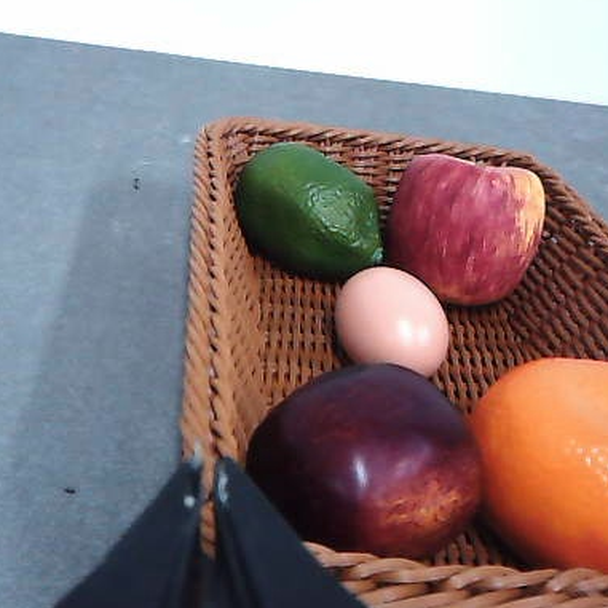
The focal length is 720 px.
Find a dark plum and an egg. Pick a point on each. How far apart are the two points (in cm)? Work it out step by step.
Dark plum: at (367, 460), depth ≈ 20.0 cm
Egg: at (391, 319), depth ≈ 29.1 cm
Gap in the image plane ≈ 4.7 cm
Depth gap = 29.1 − 20.0 = 9.1 cm
Straight-line distance = √(gap in the image plane² + depth gap²) = √(4.7² + 9.1²) = 10.2 cm
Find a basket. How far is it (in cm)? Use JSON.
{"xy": [227, 326], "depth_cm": 24.9}
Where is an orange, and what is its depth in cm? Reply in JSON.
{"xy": [594, 466], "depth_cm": 20.9}
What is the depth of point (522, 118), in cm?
67.2
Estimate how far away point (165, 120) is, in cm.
56.2
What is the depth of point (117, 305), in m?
0.36
